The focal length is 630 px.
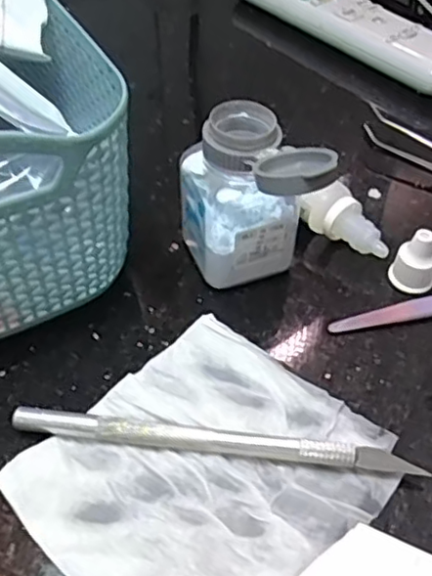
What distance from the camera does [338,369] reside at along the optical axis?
0.242 m

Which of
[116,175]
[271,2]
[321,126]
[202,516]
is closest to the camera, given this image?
[202,516]

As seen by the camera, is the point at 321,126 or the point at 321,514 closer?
the point at 321,514

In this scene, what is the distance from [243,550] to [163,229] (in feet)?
0.496

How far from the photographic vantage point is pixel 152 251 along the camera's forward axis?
0.934 feet

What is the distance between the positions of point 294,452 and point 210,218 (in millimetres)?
99

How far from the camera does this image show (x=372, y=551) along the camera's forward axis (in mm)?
165

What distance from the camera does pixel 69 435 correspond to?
22.0cm

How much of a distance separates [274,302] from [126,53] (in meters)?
0.217

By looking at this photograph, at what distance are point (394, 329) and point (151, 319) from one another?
100 mm

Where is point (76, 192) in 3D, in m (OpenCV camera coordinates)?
(-0.044, -0.031, 0.210)

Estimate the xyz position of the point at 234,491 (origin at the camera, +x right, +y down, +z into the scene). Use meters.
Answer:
(0.006, 0.068, 0.208)

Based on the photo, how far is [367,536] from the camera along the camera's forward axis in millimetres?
169

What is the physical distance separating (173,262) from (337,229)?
2.93 inches

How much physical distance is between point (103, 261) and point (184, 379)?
54 mm

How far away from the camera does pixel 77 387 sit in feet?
0.777

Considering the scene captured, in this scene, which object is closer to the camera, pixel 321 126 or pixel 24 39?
pixel 24 39

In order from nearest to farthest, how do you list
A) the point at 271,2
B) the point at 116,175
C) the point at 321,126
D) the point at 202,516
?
the point at 202,516
the point at 116,175
the point at 321,126
the point at 271,2

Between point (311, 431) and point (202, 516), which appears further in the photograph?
point (311, 431)

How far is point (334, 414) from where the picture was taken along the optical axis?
227mm

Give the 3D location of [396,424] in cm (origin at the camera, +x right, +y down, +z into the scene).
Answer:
(6.7, 5.1, 22.5)

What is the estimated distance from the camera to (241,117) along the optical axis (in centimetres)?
24.4

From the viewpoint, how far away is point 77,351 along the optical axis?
24.7 centimetres
